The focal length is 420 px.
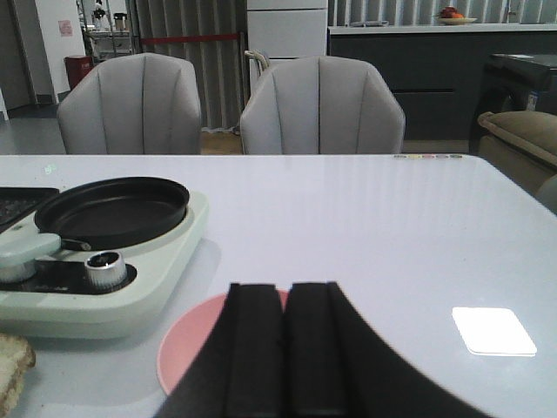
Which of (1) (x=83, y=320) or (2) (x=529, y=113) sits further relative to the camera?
(2) (x=529, y=113)

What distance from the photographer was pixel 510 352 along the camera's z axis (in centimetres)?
37.2

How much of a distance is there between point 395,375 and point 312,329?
2.2 centimetres

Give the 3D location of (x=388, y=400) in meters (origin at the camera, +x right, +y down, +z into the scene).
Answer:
(0.017, 0.033, 0.070)

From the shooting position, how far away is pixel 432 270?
0.494m

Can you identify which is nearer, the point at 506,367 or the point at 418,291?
the point at 506,367

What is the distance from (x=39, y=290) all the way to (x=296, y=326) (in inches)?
14.16

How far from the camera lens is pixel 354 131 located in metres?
1.344

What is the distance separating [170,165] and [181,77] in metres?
0.673

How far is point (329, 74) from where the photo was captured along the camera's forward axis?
1.361m

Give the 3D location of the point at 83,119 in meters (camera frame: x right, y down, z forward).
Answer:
(-0.669, -0.269, 1.445)

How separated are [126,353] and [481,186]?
24.61 inches

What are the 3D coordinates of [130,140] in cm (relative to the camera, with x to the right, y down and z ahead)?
(-53.8, -21.1, 152.5)

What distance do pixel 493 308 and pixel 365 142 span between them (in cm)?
92.8

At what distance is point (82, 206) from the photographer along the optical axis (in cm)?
54.1

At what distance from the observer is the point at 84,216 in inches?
20.49

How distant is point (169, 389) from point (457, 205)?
1.750 feet

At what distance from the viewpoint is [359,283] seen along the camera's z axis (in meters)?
0.473

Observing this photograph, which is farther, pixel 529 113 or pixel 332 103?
pixel 529 113

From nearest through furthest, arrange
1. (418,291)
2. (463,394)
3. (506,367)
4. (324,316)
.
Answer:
(324,316), (463,394), (506,367), (418,291)

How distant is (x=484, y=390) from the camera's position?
33.5cm

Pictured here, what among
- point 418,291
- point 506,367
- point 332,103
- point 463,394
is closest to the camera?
point 463,394

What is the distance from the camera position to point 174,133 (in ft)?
4.763
